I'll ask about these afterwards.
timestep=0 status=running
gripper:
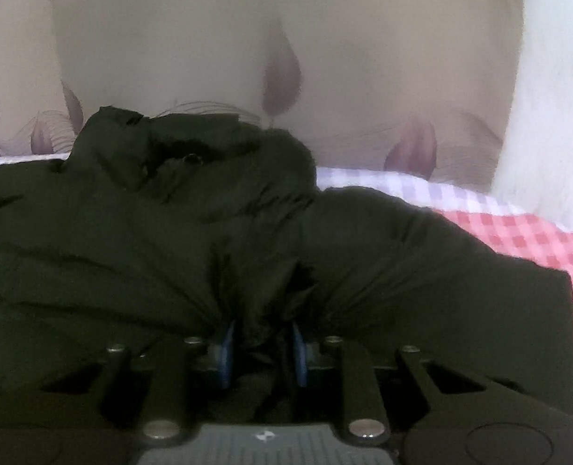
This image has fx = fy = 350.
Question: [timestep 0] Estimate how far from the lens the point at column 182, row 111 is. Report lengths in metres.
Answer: 0.351m

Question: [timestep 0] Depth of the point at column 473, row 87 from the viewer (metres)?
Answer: 0.271m

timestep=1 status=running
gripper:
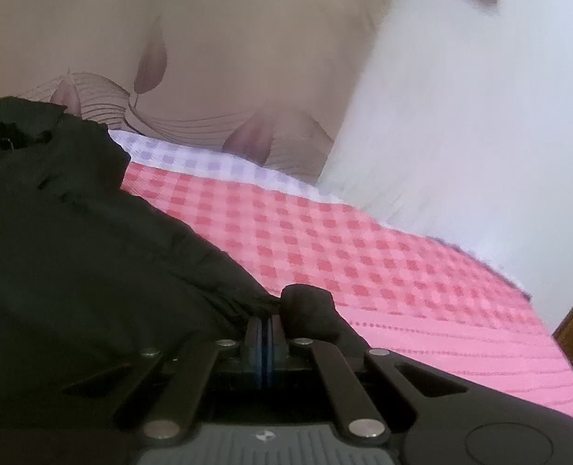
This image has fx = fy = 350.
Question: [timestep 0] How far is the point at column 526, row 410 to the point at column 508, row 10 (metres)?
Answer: 0.332m

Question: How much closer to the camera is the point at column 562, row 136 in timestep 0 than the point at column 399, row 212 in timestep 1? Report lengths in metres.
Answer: 0.170m

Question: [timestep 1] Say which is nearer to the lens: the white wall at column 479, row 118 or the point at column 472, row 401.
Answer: the point at column 472, row 401

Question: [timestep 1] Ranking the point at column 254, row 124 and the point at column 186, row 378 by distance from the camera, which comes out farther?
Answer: the point at column 254, row 124

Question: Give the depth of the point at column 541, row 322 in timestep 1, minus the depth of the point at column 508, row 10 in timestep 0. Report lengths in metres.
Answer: 0.129m

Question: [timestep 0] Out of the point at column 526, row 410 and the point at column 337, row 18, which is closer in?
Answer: the point at column 526, row 410

